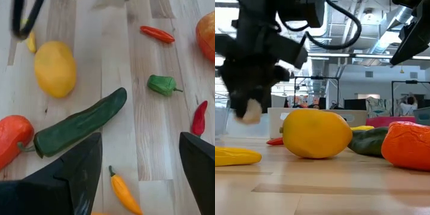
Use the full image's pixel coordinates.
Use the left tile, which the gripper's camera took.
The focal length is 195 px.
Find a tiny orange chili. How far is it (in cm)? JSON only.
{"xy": [125, 192], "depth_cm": 22.2}
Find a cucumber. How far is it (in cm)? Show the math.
Location: (79, 125)
Edges: (36, 148), (125, 100)
Apparent span = √((125 - 36)² + (148 - 100)²) = 101 px
True span ≈ 11.9 cm
Distance = focal length · true span / apparent span = 195 · 11.9 / 101 = 23.0 cm
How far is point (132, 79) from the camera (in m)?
0.290
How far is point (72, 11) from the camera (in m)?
0.333
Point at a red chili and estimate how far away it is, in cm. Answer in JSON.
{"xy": [199, 117], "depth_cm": 26.3}
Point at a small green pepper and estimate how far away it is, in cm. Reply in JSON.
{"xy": [162, 85], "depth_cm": 26.4}
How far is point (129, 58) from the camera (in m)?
0.302
